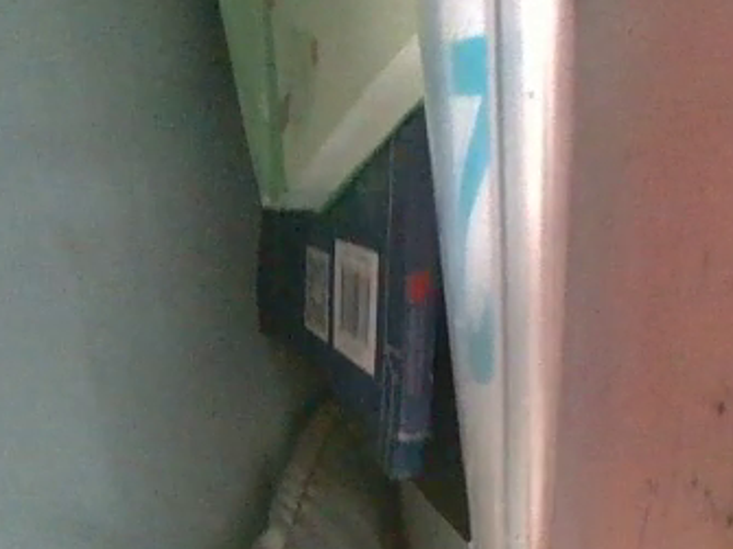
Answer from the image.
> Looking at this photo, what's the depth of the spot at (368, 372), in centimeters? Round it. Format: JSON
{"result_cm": 21}
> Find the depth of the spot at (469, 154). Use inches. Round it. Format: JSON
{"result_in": 3}
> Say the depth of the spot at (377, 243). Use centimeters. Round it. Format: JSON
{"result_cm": 20}
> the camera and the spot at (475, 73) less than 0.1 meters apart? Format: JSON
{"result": true}
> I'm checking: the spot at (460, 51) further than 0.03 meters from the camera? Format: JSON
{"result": true}
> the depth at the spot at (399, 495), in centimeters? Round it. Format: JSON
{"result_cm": 30}
